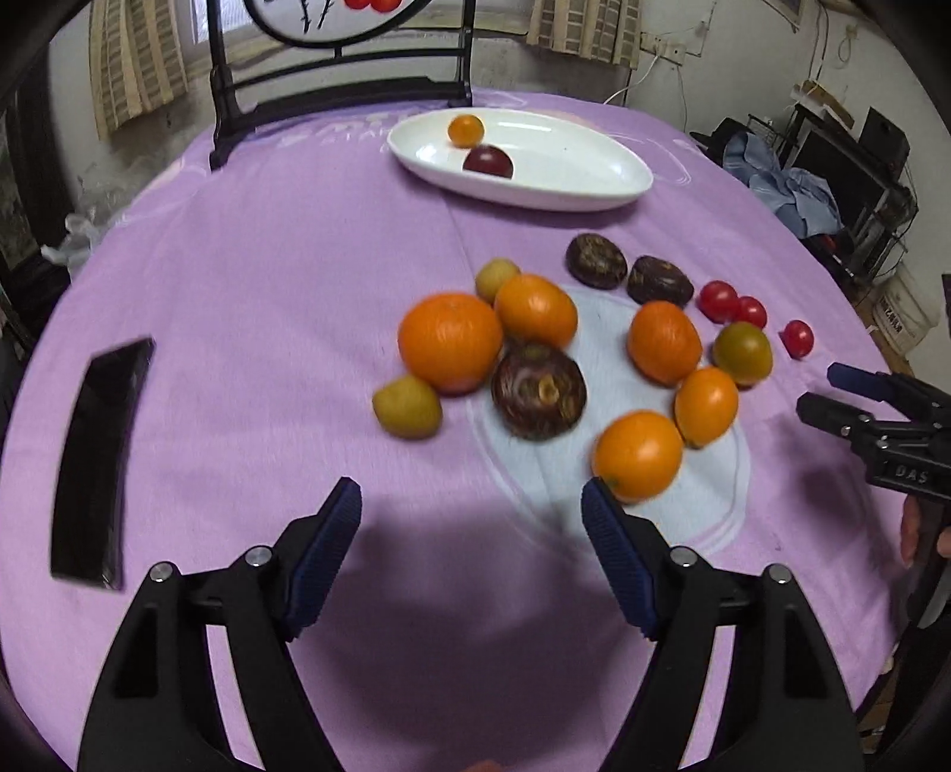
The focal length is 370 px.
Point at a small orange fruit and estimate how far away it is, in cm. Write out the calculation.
Location: (450, 336)
Edges: (409, 312), (493, 368)
Span in the image = √((493 − 409)² + (368 − 312)²) = 101 px
Physical span ≈ 4.3 cm
Distance from the camera = focal length × physical span ÷ span in the image = 370 × 4.3 ÷ 101 = 15.8 cm
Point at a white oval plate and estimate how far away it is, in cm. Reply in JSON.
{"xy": [569, 167], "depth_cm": 32.0}
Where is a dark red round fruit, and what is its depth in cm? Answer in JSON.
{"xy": [718, 301], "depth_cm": 20.3}
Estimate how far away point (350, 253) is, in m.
0.218
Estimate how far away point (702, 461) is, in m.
0.156
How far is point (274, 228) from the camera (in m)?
0.233
